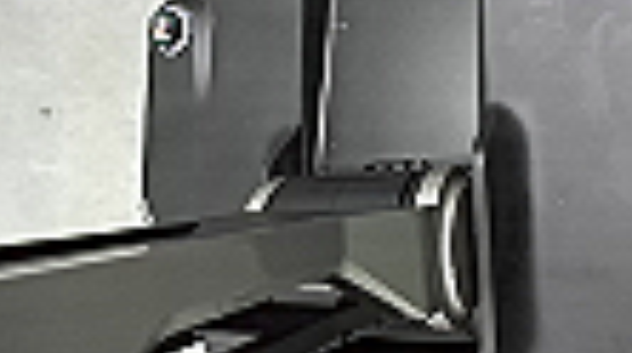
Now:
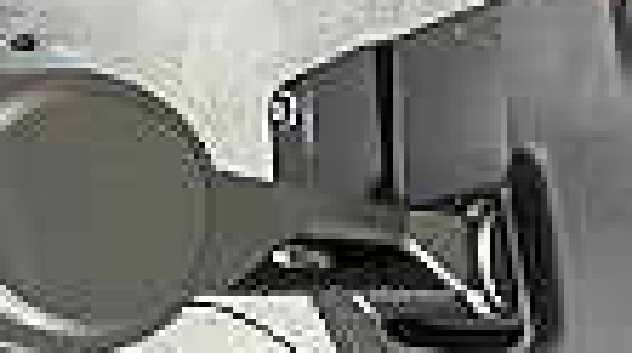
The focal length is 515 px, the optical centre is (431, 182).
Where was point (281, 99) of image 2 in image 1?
[169, 14]
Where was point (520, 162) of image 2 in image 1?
[496, 125]
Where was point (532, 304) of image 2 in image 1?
[497, 315]
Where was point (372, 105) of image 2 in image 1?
[297, 35]
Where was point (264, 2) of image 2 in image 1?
out of view
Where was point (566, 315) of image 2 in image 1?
[539, 331]
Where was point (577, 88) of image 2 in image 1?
[582, 32]
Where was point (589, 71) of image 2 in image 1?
[600, 11]
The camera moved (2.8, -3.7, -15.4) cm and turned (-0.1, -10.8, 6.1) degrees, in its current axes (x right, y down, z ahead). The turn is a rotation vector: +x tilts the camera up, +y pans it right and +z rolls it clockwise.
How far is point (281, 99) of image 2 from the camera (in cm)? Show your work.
Match in image 1: (169, 14)
Lens distortion: small
With the camera's turn undone = (169, 14) rotated by (0.1, 10.8, -6.1) degrees = (267, 47)
Disparity in y = 47 − 99 = -52 px
Pixels from centre = 47 − 182 = -135 px
Depth = (focal length × move down − pixels from centre × move ahead) / disparity = (515 × (-3.7) − (-135) × (-15.4)) / (-52) = (-1905.5 − 2079) / (-52) = -3984.5 / (-52) = 76.6 cm
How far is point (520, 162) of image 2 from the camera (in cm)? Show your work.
Match in image 1: (496, 125)
Lens distortion: small
With the camera's turn undone = (496, 125) rotated by (0.1, 10.8, -6.1) degrees = (591, 109)
Disparity in x = 591 − 520 = 71 px
Pixels from centre = 591 − 431 = 160 px
Depth = (focal length × move right − pixels from centre × move ahead) / disparity = (515 × 2.8 − 160 × (-15.4)) / 71 = (1442 − (-2464)) / 71 = 3906 / 71 = 55.0 cm
